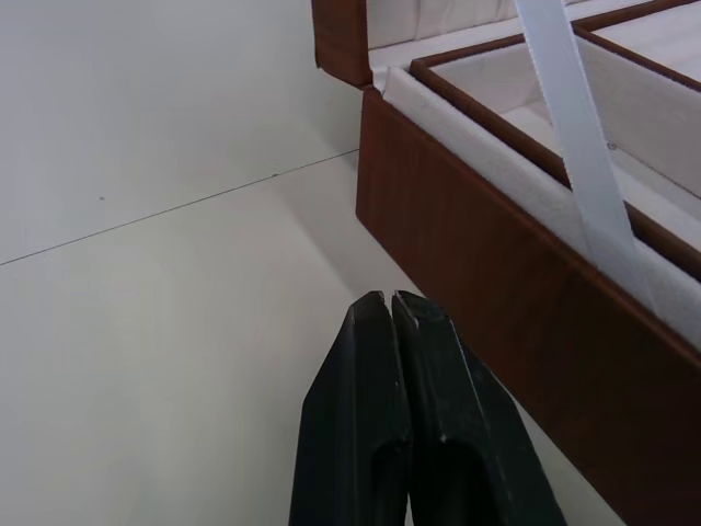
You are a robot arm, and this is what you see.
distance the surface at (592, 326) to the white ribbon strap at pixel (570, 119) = 0.041 m
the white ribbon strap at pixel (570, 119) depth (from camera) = 0.081 m
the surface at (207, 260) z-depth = 0.154 m
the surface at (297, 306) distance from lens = 0.142 m
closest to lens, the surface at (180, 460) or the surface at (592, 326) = The surface at (592, 326)
